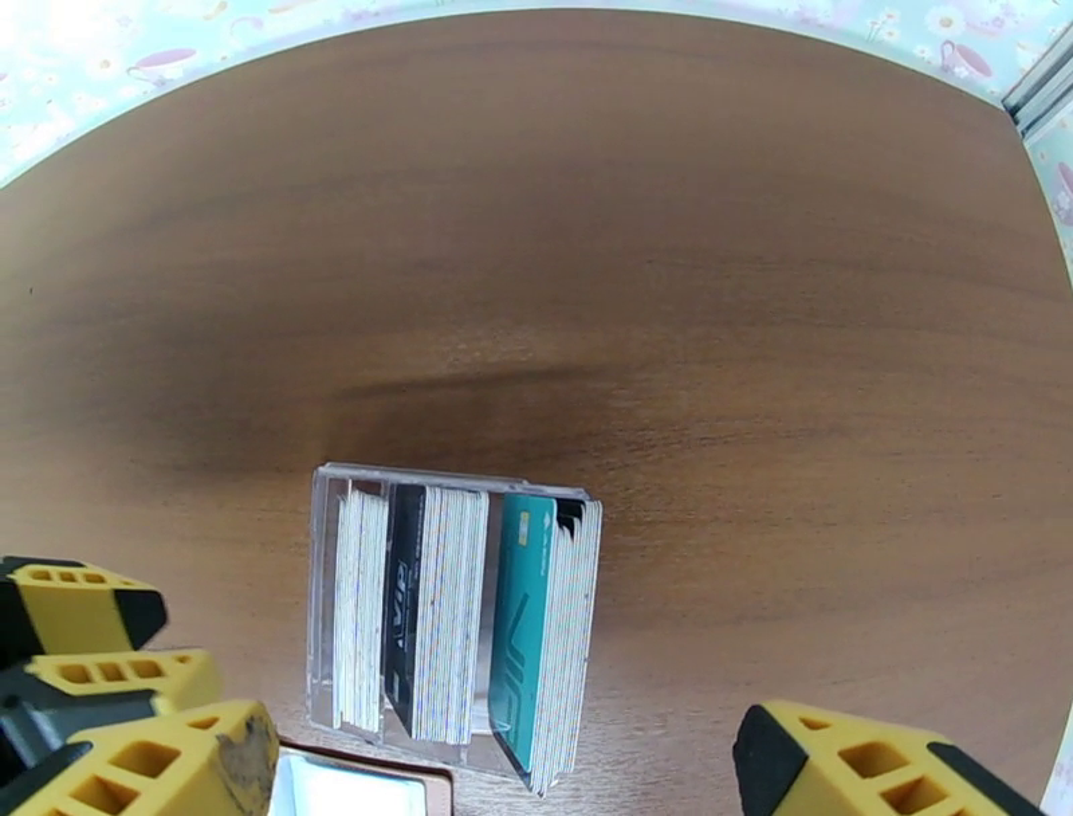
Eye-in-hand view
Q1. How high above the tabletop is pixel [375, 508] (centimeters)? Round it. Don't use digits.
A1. Six centimetres.

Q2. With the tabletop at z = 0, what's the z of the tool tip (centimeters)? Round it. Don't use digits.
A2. Fifteen centimetres.

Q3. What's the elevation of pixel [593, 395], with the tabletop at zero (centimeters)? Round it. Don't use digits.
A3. Zero centimetres.

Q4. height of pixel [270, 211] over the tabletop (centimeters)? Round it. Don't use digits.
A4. Zero centimetres.

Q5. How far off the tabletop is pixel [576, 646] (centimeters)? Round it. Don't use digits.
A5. Eight centimetres.

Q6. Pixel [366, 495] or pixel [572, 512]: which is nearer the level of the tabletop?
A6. Pixel [366, 495].

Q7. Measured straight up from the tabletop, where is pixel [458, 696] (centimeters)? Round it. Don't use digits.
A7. Seven centimetres.

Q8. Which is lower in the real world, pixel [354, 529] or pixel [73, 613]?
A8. Pixel [354, 529].

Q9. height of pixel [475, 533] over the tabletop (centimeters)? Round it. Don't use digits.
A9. Seven centimetres.

